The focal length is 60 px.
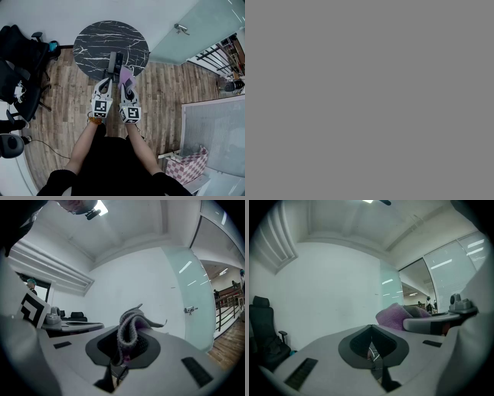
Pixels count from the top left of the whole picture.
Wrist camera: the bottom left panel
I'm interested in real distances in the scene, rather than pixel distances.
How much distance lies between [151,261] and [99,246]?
199.6 centimetres

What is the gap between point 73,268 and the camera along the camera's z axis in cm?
88.8

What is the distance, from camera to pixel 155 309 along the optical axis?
891 millimetres

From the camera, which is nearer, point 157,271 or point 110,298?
point 157,271

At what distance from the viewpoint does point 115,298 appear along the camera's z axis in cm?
122.6

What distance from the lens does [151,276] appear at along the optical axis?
1.020 meters

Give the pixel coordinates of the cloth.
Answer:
[130,326]

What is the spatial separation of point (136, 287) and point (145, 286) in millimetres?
162

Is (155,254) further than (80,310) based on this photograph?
No

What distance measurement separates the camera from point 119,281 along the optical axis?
1.270 metres

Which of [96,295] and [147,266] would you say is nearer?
[147,266]

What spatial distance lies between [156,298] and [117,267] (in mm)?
1155

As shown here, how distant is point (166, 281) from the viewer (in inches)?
35.48

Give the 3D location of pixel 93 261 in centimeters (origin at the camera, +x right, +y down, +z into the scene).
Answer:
(-127.2, -152.1, 206.3)

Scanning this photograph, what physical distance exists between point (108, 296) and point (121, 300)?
0.341 m

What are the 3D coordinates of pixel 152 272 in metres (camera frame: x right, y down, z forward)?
(0.566, -0.499, 1.027)

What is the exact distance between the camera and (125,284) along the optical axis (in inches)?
47.14

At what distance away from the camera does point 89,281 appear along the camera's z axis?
1594mm
